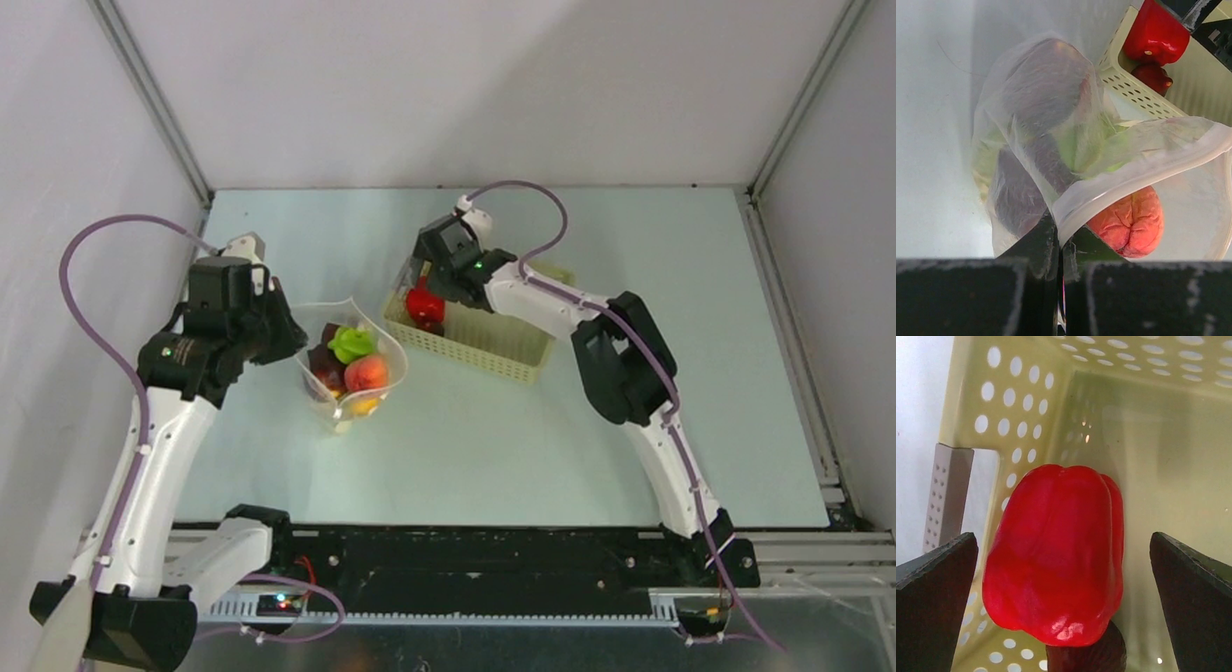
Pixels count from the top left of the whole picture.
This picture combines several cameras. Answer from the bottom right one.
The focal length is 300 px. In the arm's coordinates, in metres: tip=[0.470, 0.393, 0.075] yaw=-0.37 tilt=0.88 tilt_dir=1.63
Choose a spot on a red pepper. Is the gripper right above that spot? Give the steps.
Red pepper: pixel (1055, 553)
Going straight down, the gripper lands at: (1063, 539)
Gap right in the picture ~ 0.002 m
Gap up in the picture ~ -0.003 m
Picture right, in the arm's axes = (cos(yaw), sin(yaw)) = (cos(-0.37), sin(-0.37)) = (0.932, -0.362)
Picture up, in the arm's axes = (-sin(yaw), cos(yaw)) = (0.362, 0.932)
Move = gap right * picture right + gap up * picture up = 0.002 * (0.932, -0.362) + (-0.003) * (0.362, 0.932) = (0.001, -0.004) m
Target = tip + move = (0.470, 0.393) + (0.001, -0.004) = (0.471, 0.389) m
Distance to move = sqrt(0.001**2 + (-0.004)**2) = 0.004 m
Lined up (within 0.02 m)? 0.004 < 0.02, so yes
